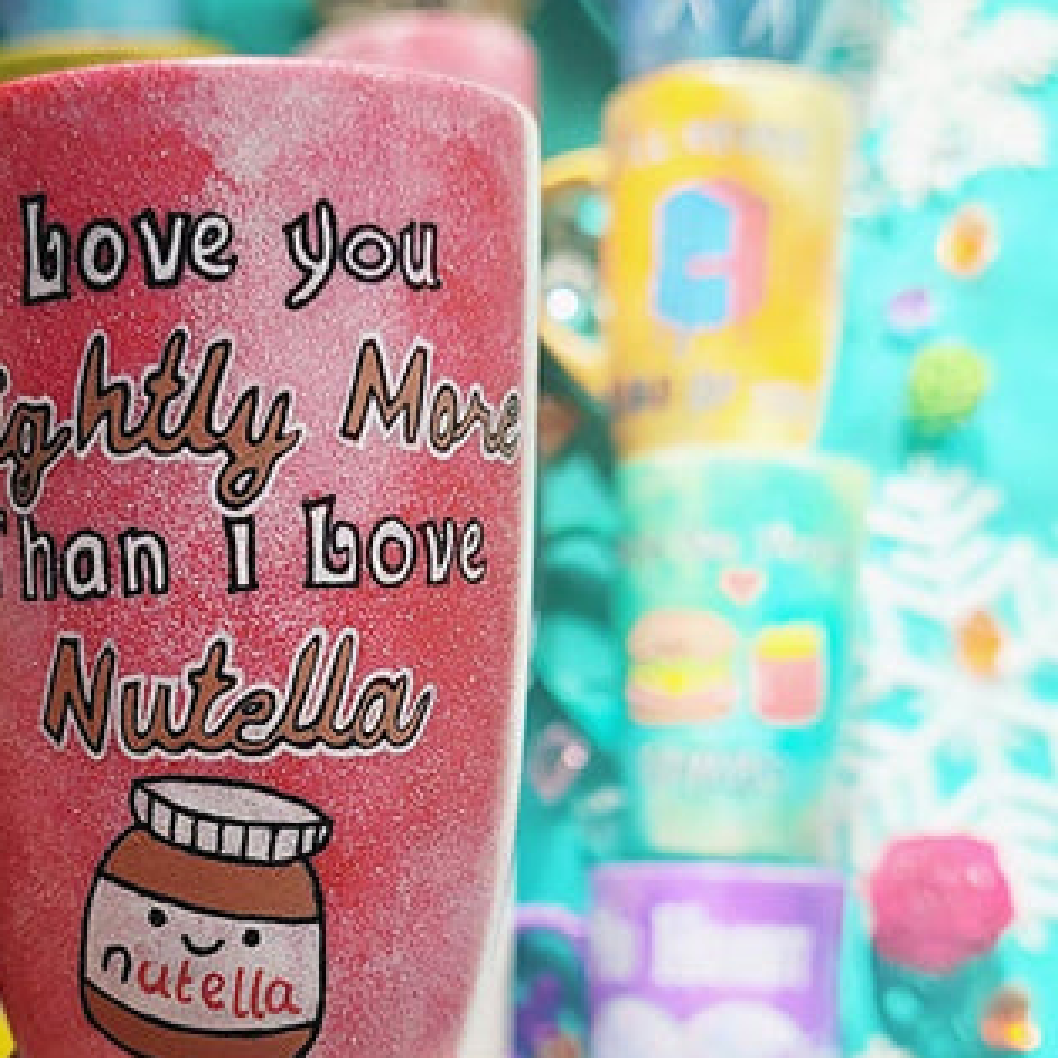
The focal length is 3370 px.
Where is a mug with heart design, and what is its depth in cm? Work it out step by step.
Position in the image: (737, 646)
Opposite edges: (730, 854), (743, 451)
Size in pixels = sqrt((743 - 730)^2 + (854 - 451)^2) = 403 px
Physical size ≈ 12.4 cm
Depth = focal length * physical size / size in pixels = 3370 * 12.4 / 403 = 103.7 cm
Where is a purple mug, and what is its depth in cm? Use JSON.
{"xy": [710, 1052], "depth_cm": 101.8}
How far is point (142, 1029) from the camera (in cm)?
70.9
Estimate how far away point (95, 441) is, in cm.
68.5
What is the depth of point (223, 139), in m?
0.68
